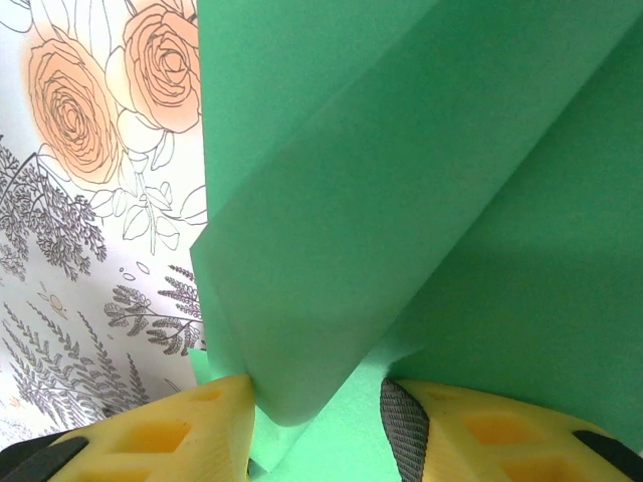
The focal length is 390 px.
Which lies at the greater depth: the spot at <271, 428> or the spot at <289, 132>?
1. the spot at <271, 428>
2. the spot at <289, 132>
Answer:
1
How distant is the spot at <604, 273> from the spot at <527, 151>?
Answer:
23 millimeters
Compare the depth of the spot at <604, 273> and the spot at <381, 345>. Which is farther?
1. the spot at <381, 345>
2. the spot at <604, 273>
Answer:
1
i need the depth for the spot at <527, 151>
1. 105 millimeters
2. 190 millimeters
3. 58 millimeters
4. 32 millimeters
Answer:
3
the spot at <383, 161> further than 100 millimeters from cam
1. Yes
2. No
Answer:
2
What's the z-distance of the spot at <379, 263> from the camera?
1. 258 millimeters
2. 73 millimeters
3. 137 millimeters
Answer:
2
What's the straight distance from the spot at <289, 132> over to the spot at <271, 428>?
1. 78 millimeters
2. 146 millimeters
Answer:
1
